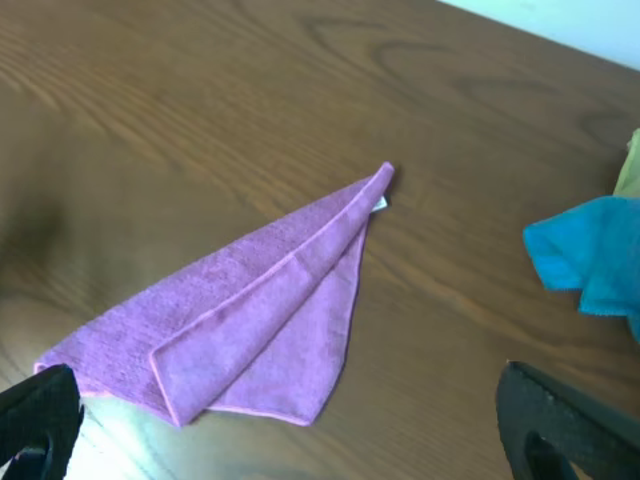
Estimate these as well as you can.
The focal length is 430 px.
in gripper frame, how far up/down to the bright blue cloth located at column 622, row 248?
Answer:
9.4 centimetres down.
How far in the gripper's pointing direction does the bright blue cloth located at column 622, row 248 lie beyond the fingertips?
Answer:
26.9 centimetres.
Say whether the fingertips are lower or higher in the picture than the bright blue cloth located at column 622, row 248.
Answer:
Lower.
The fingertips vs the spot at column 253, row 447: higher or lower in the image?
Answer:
Higher.
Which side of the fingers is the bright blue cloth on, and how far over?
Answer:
29.7 centimetres to the right.
